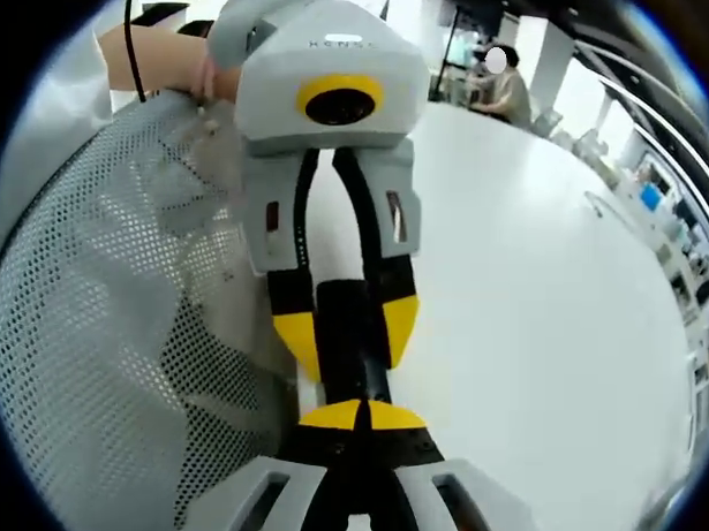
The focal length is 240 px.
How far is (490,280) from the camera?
0.644ft

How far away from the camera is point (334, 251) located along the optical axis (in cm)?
20.2

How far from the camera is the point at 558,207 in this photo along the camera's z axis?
307 mm

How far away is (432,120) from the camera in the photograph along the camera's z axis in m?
0.468

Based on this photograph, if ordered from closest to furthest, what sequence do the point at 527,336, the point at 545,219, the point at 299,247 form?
the point at 299,247 < the point at 527,336 < the point at 545,219

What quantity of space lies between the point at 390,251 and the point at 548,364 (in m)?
0.176

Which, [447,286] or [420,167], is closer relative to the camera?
[447,286]

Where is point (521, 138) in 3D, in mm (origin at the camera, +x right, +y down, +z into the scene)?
(507, -403, 543)

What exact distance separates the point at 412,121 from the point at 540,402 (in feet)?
0.690

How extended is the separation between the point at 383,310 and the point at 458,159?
33.3cm

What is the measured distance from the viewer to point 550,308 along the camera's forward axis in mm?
182

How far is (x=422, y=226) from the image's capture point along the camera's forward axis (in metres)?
0.231

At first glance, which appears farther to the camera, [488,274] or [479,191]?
[479,191]

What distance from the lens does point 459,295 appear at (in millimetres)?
185

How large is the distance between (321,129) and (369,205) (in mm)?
47

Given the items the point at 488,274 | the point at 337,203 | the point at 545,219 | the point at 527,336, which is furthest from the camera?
the point at 545,219

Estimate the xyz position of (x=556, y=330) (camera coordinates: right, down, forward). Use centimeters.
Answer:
(19.2, 5.8, 16.7)

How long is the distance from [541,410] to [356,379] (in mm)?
154

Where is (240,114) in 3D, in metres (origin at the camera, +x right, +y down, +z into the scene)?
(-0.038, -0.052, 0.064)

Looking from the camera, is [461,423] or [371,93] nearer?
[371,93]

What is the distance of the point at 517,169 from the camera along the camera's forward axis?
0.365 m

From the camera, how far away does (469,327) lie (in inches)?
6.60

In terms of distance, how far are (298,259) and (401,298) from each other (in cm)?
5.5
